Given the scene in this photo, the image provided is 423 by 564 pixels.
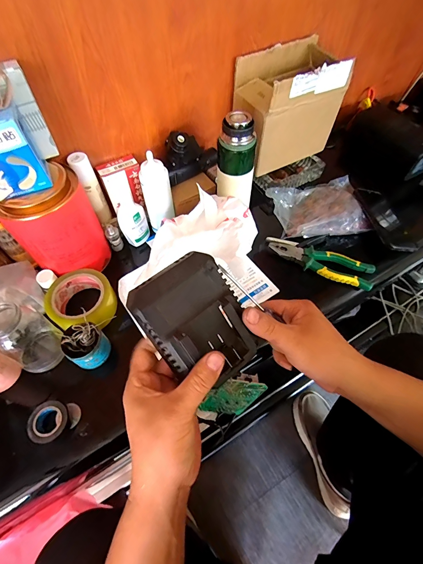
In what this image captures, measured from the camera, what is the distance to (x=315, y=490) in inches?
27.15

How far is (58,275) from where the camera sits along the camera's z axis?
507 mm

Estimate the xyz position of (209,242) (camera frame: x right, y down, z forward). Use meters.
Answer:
(-0.003, -0.059, 0.430)

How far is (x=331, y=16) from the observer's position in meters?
0.576

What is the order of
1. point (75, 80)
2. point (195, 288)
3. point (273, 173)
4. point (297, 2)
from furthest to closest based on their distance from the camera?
point (273, 173), point (297, 2), point (75, 80), point (195, 288)

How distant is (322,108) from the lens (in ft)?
1.873

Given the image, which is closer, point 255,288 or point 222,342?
point 222,342

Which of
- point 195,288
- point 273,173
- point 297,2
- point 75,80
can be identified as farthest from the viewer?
point 273,173

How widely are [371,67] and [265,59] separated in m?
0.374

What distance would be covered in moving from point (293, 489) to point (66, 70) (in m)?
0.933

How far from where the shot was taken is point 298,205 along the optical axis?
594mm

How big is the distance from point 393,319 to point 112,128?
2.839ft

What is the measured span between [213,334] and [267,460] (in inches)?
24.12

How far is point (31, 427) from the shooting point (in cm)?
39.7

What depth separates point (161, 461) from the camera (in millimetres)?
229

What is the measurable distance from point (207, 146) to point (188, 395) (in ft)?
1.780

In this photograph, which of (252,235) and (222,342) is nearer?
(222,342)

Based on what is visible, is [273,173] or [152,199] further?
[273,173]

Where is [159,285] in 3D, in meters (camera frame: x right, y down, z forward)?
(-0.047, 0.003, 0.265)

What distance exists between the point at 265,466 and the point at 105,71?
0.873 metres

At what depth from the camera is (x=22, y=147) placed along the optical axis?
0.356 metres

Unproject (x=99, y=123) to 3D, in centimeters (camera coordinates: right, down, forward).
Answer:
(-18.7, -26.4, 48.5)

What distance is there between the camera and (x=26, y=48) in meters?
0.376
